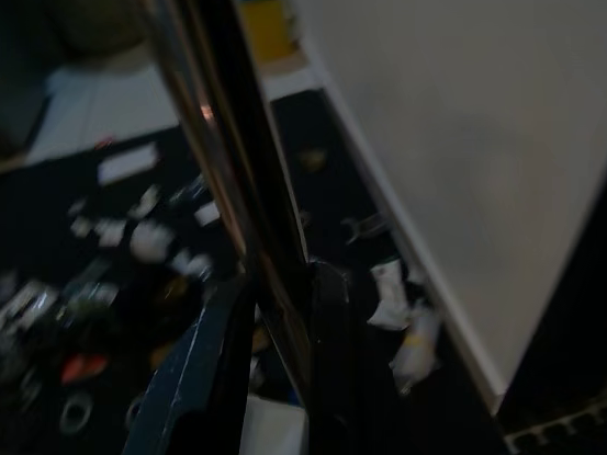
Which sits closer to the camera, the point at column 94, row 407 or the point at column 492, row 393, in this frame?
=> Pretty sure it's the point at column 492, row 393.
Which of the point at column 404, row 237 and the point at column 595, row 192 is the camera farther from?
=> It's the point at column 404, row 237.
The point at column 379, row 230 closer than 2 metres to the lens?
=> Yes
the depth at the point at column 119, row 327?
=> Somewhere near 0.96 metres.
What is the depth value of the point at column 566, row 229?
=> 0.41 metres from the camera.
